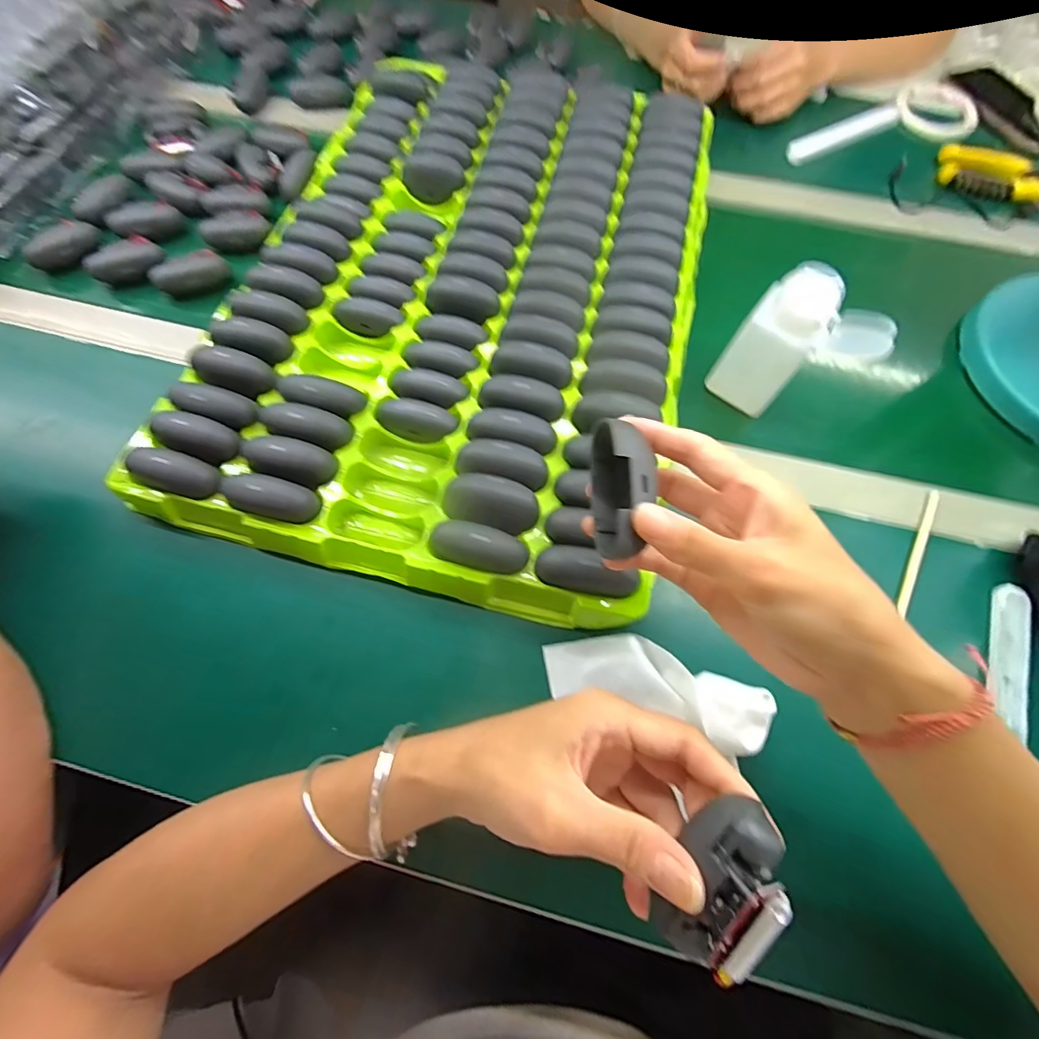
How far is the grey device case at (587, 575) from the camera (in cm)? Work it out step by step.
Edge pixels: (536, 560), (639, 583)
True size ≈ 7.0 cm
Size in the image = √((639 - 536)² + (583 - 560)²) = 106 px
Focal length ≈ 460 px
Depth = focal length × true size / size in the image = 460 × 7.0 / 106 = 30.4 cm
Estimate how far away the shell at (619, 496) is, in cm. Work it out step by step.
Edge pixels: (623, 420), (623, 560)
True size ≈ 6.9 cm
Size in the image = 560 - 420 = 140 px
Depth = focal length × true size / size in the image = 460 × 6.9 / 140 = 22.7 cm
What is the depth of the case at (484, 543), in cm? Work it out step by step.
Edge pixels: (431, 533), (526, 563)
True size ≈ 6.7 cm
Size in the image = √((526 - 431)² + (563 - 533)²) = 100 px
Depth = focal length × true size / size in the image = 460 × 6.7 / 100 = 30.8 cm
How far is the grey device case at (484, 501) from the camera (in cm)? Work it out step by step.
Edge pixels: (445, 490), (538, 515)
True size ≈ 6.7 cm
Size in the image = √((538 - 445)² + (515 - 490)²) = 96 px
Depth = focal length × true size / size in the image = 460 × 6.7 / 96 = 32.1 cm
